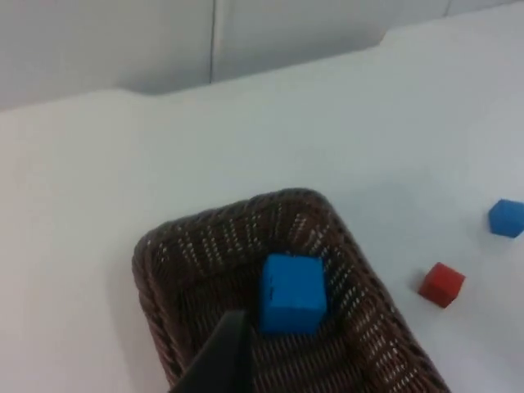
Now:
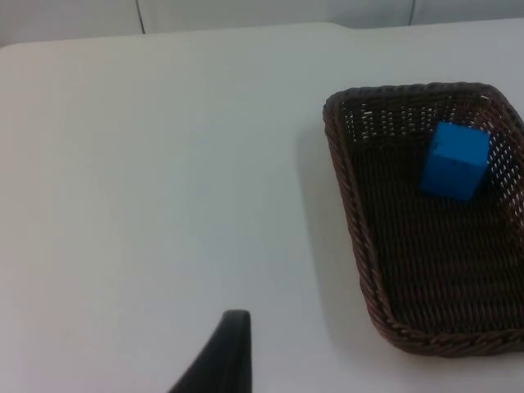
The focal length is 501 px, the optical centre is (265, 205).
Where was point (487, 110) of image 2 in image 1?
[313, 217]
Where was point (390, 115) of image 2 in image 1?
[213, 241]
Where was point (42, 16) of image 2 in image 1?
out of view
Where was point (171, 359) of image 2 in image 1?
out of view
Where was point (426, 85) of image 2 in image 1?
[246, 202]
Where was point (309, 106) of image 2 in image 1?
[115, 224]
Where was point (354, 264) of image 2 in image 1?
out of view
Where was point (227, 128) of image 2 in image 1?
[8, 283]
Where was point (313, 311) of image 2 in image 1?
out of view
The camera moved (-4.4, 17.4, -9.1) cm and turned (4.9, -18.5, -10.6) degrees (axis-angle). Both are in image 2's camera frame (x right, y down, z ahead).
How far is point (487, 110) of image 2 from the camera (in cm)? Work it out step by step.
Same point in image 1: (313, 217)
Lens distortion: small
Corrected for the turn = (313, 217) rotated by (-4.9, 18.5, 10.6) degrees = (480, 289)
Parallax in y = 289 - 110 = 179 px
Pixels from centre = 289 - 205 = 84 px
Depth = (focal length × move down - pixels from centre × move ahead) / parallax = (501 × 17.4 - 84 × (-9.1)) / 179 = (8717.4 - (-764.4)) / 179 = 9481.8 / 179 = 53.0 cm
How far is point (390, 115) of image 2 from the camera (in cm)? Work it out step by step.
Same point in image 1: (213, 241)
Lens distortion: small
Corrected for the turn = (213, 241) rotated by (-4.9, 18.5, 10.6) degrees = (366, 290)
Parallax in y = 290 - 115 = 175 px
Pixels from centre = 290 - 205 = 85 px
Depth = (focal length × move down - pixels from centre × move ahead) / parallax = (501 × 17.4 - 85 × (-9.1)) / 175 = (8717.4 - (-773.5)) / 175 = 9490.9 / 175 = 54.2 cm
